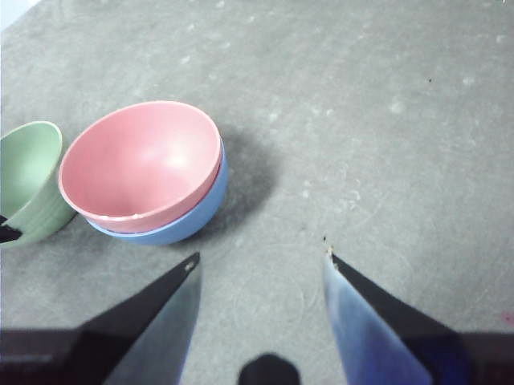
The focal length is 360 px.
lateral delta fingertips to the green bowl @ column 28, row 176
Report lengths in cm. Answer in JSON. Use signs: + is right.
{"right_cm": -29.8}

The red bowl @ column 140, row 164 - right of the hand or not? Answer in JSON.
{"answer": false}

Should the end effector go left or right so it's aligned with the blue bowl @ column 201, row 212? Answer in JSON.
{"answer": "left"}

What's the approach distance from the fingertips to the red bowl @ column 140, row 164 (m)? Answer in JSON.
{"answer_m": 0.274}

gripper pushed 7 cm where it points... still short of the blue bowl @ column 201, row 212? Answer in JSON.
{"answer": true}

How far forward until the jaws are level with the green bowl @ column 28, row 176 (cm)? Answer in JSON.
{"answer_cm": 32.3}

